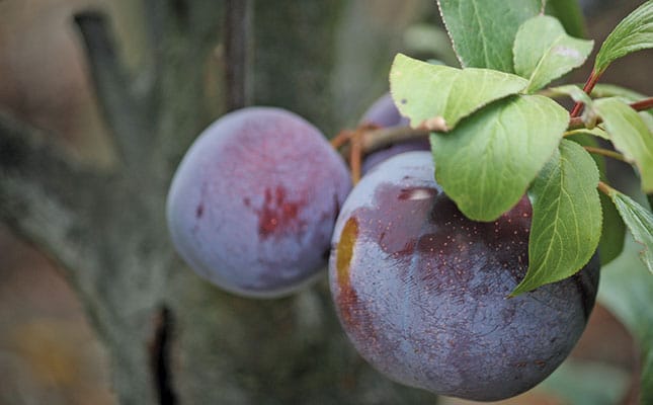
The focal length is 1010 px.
* **the fruit cluster z-depth:** 211 mm.
* **the fruit cluster real-world length:** 91 mm.
* **the thin stem at column 355, row 157 or the brown branch at column 112, row 86 nearer camera:** The thin stem.
* **the green leaf at column 562, row 217 camera range:** 188 mm.
* **the plum at column 446, row 288 aperture needed:** 54 mm.
* **the plum at column 446, row 288 distance from lens:** 203 mm.
